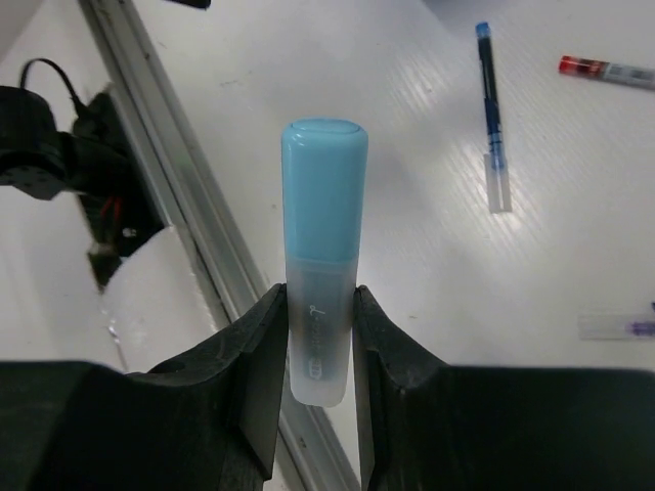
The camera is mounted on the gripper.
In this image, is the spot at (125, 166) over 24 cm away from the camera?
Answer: yes
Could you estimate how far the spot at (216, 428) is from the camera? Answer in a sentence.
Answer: I'd estimate 5.9 cm.
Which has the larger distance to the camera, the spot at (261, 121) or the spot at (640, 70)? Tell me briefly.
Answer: Probably the spot at (261, 121).
